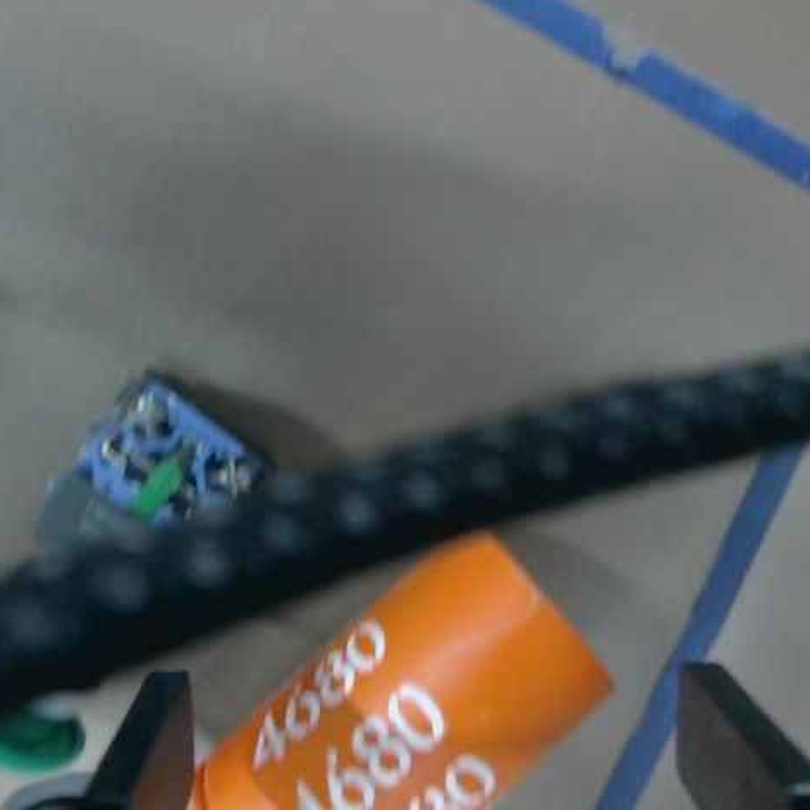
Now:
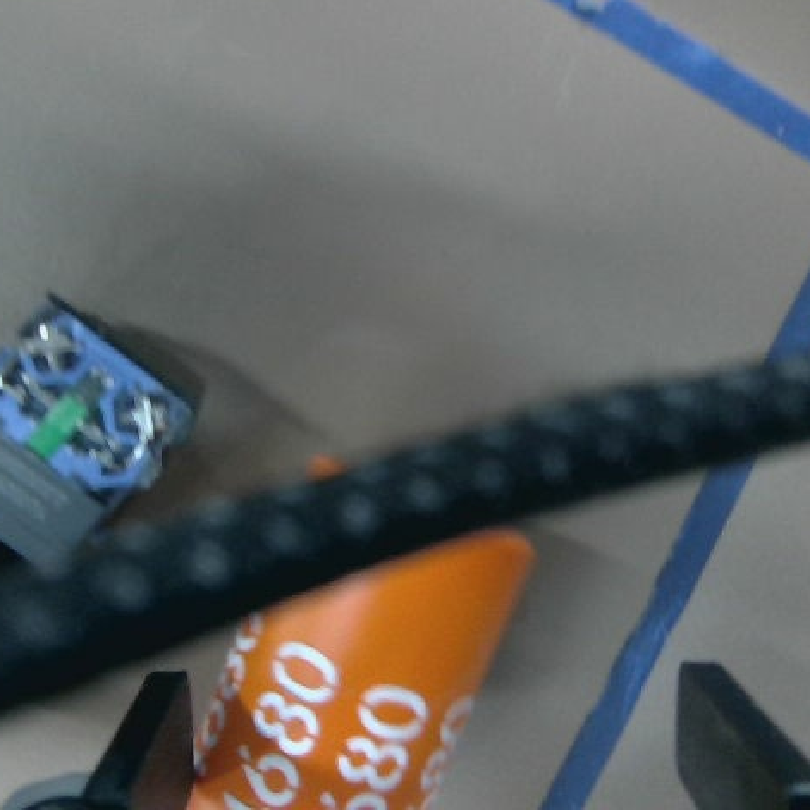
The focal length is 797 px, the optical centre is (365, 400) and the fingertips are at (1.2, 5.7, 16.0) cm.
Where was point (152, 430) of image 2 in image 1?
[237, 489]
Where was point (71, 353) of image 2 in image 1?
[166, 423]
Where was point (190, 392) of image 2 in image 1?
[268, 450]
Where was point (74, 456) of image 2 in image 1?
[173, 516]
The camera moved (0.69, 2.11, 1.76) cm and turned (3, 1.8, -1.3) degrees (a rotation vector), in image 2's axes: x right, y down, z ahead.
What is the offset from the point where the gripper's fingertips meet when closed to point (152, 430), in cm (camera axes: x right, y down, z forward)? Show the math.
Match in image 1: (237, 489)
Lens distortion: small
Corrected for the turn = (237, 489) rotated by (-3, -1.8, 1.3) degrees = (208, 529)
Parallax in y = 529 - 430 = 99 px
Pixels from centre = 529 - 400 = 129 px
Depth = (focal length × move down - pixels from centre × move ahead) / parallax = (797 × 2.11 - 129 × 1.76) / 99 = (1681.67 - 227.04) / 99 = 1454.63 / 99 = 14.7 cm
Right of the camera = (x - centre x) × depth / focal length = (152 - 365) × 14.7 / 797 = -3.9 cm
Down from the camera = (y - centre y) × depth / focal length = (430 - 400) × 14.7 / 797 = 0.6 cm
Offset = (right, down, depth) - fingertips = (-3.9, 0.6, 14.7) - (1.2, 5.7, 16.0) = (-5.1, -5.1, -1.3) cm
Is that point where the fingertips would close? no
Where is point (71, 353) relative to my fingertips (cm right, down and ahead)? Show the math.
Match in image 1: (166, 423)
Lens distortion: small
Corrected for the turn = (166, 423) rotated by (-3, -1.8, 1.3) degrees = (138, 460)
Parallax in y = 460 - 353 = 107 px
Pixels from centre = 460 - 400 = 60 px
Depth = (focal length × move down - pixels from centre × move ahead) / parallax = (797 × 2.11 - 60 × 1.76) / 107 = (1681.67 - 105.6) / 107 = 1576.07 / 107 = 14.7 cm
Right of the camera = (x - centre x) × depth / focal length = (71 - 365) × 14.7 / 797 = -5.4 cm
Down from the camera = (y - centre y) × depth / focal length = (353 - 400) × 14.7 / 797 = -0.9 cm
Offset = (right, down, depth) - fingertips = (-5.4, -0.9, 14.7) - (1.2, 5.7, 16.0) = (-6.6, -6.6, -1.3) cm
Is that point where the fingertips would close? no
